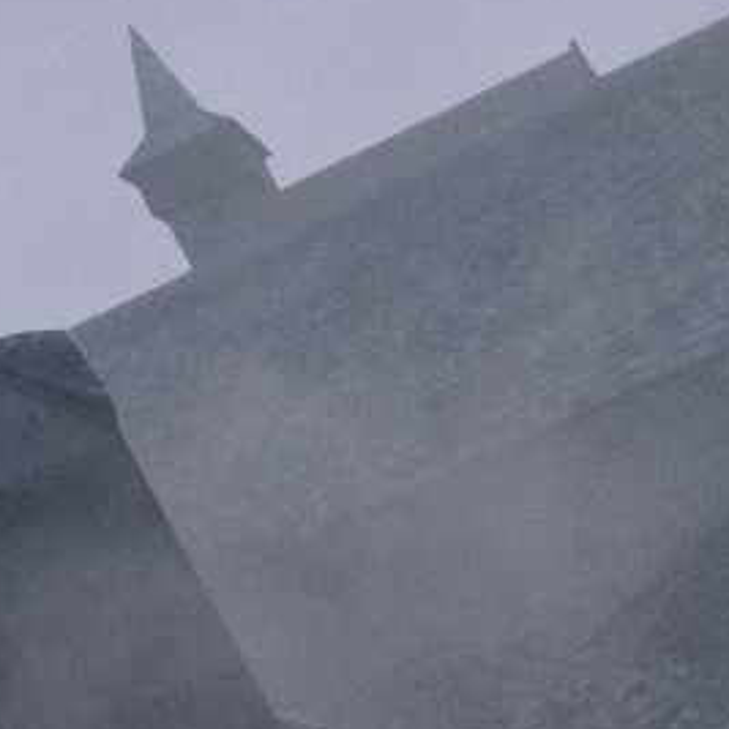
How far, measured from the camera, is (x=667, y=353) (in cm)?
1451

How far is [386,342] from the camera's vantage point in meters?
17.8

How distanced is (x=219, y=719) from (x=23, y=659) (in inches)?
47.2

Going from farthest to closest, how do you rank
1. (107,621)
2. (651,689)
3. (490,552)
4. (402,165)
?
(402,165) → (490,552) → (651,689) → (107,621)

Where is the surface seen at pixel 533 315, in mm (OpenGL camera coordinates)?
(3217, 906, -16559)

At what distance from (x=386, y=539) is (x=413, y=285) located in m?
5.82

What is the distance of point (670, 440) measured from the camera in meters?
14.4

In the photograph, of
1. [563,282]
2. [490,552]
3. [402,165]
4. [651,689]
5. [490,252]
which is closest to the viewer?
[651,689]

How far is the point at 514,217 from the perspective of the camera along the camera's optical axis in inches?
741

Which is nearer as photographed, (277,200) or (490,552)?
(490,552)

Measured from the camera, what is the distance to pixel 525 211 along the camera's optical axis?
18.8 metres

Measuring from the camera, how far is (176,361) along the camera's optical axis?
20740 millimetres

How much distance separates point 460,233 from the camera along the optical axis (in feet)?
63.3

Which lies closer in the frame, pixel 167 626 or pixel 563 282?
pixel 167 626

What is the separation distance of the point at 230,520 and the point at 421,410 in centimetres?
395

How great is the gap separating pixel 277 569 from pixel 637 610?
23.4ft

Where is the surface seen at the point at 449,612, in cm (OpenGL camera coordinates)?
(147, -438, -1508)

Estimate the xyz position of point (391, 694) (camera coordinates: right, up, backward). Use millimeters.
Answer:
(382, -4990, -12864)

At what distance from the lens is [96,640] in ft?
18.8

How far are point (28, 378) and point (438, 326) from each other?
12.1 metres

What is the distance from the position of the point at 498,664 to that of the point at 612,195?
10446mm

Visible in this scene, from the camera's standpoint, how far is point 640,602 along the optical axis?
1087 cm

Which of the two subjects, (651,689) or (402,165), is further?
(402,165)
